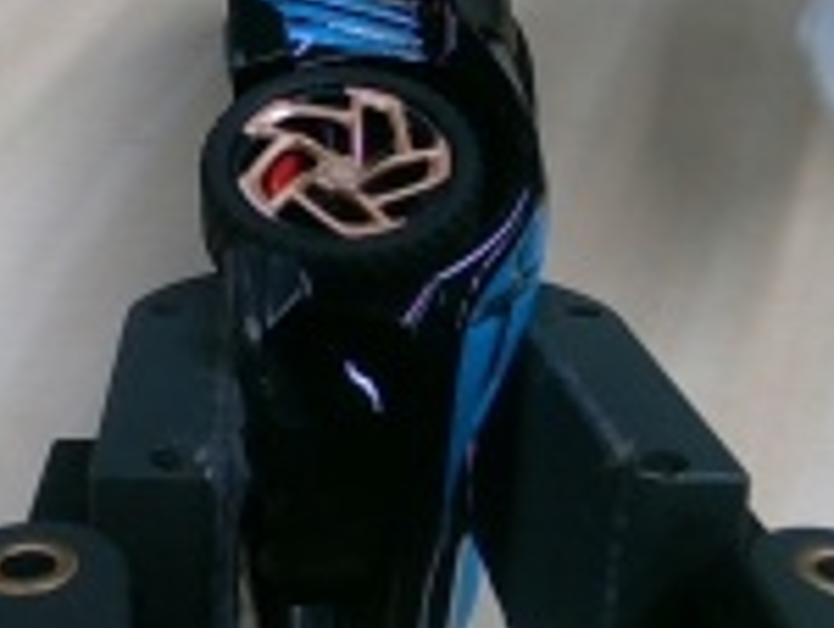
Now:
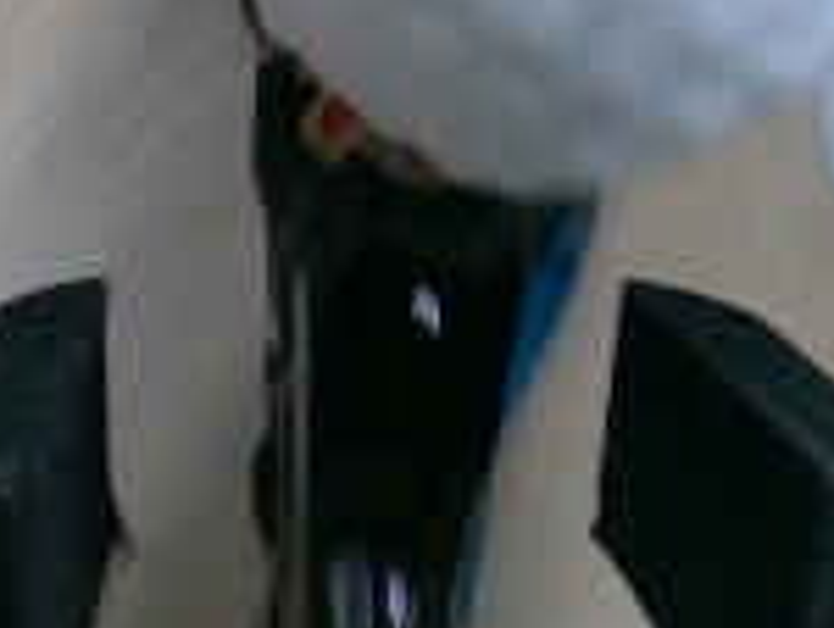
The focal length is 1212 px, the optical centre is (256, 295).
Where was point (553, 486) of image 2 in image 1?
hidden
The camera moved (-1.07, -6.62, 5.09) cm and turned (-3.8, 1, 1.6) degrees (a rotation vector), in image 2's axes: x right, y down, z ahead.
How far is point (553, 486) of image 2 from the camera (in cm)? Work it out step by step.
Same point in image 1: hidden, so can't triangulate
Estimated depth: about 14.6 cm
